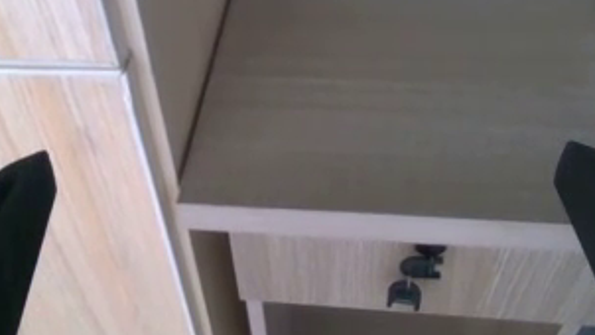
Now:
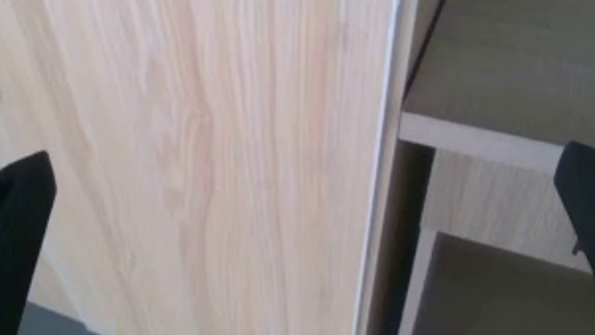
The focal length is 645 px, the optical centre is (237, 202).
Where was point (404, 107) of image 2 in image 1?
[180, 197]
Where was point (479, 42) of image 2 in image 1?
[252, 104]
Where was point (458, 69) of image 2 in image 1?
[232, 140]
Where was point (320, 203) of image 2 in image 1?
[131, 299]
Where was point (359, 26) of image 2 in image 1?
[101, 128]
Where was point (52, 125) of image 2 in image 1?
out of view
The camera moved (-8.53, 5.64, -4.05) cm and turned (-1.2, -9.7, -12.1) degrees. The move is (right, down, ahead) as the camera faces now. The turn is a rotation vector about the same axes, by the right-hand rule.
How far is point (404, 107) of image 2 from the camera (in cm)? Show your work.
In image 1: (180, 197)
Lens distortion: small
Corrected for the turn = (180, 197) rotated by (1.2, 9.7, 12.1) degrees = (292, 183)
Disparity in x = 292 - 404 = -112 px
Pixels from centre = 292 - 237 = 55 px
Depth = (focal length * move right - pixels from centre * move ahead) / disparity = (645 * (-8.53) - 55 * (-4.05)) / (-112) = (-5501.85 - (-222.75)) / (-112) = -5279.1 / (-112) = 47.1 cm
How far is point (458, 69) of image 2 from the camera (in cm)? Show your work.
In image 1: (232, 140)
Lens distortion: small
Corrected for the turn = (232, 140) rotated by (1.2, 9.7, 12.1) degrees = (356, 137)
Disparity in x = 356 - 458 = -102 px
Pixels from centre = 356 - 237 = 119 px
Depth = (focal length * move right - pixels from centre * move ahead) / disparity = (645 * (-8.53) - 119 * (-4.05)) / (-102) = (-5501.85 - (-481.95)) / (-102) = -5019.9 / (-102) = 49.2 cm
